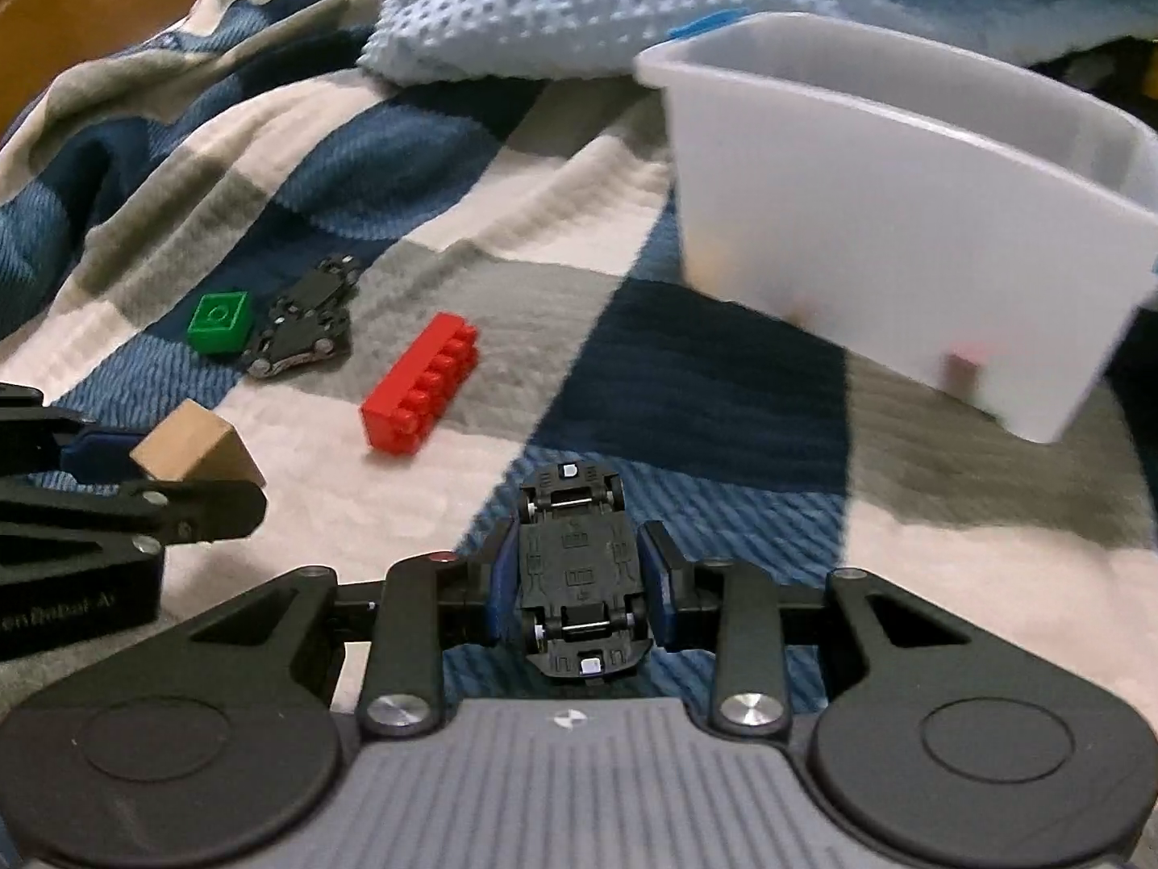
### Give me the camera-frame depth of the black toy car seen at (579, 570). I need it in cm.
13.1 cm, roughly.

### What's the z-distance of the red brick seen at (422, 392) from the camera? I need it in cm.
It's roughly 25.2 cm from the lens.

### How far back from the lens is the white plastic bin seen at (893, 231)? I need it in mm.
About 232 mm from the camera.

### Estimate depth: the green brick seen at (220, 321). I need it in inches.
I'd say 12.0 in.

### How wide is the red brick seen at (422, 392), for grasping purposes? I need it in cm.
Something like 3.0 cm.

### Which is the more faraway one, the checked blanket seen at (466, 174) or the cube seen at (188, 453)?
Looks like the checked blanket.

